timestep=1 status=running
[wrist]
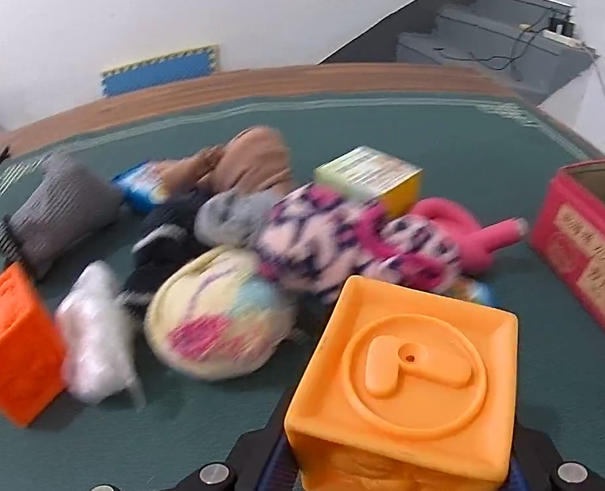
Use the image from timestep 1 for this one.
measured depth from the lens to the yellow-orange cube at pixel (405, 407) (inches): 3.4
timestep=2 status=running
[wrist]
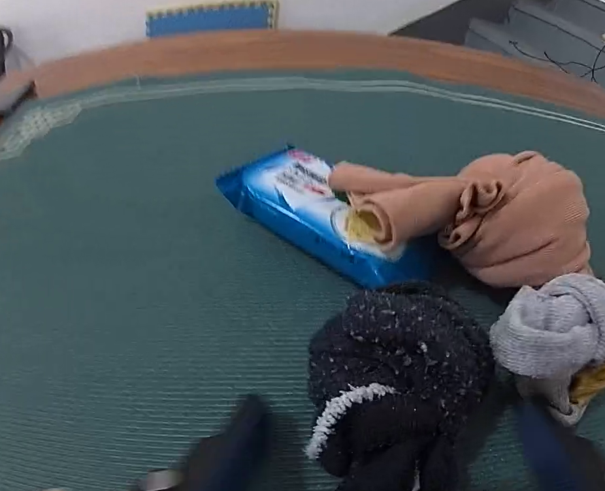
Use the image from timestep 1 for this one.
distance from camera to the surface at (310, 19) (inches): 69.9
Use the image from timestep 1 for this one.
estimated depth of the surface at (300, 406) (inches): 3.4
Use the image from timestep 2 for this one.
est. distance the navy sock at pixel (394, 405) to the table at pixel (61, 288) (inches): 6.2
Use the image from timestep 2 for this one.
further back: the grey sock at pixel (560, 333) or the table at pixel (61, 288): table
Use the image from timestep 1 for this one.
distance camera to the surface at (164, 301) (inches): 7.0
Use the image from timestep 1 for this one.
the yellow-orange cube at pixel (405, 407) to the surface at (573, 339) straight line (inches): 6.6
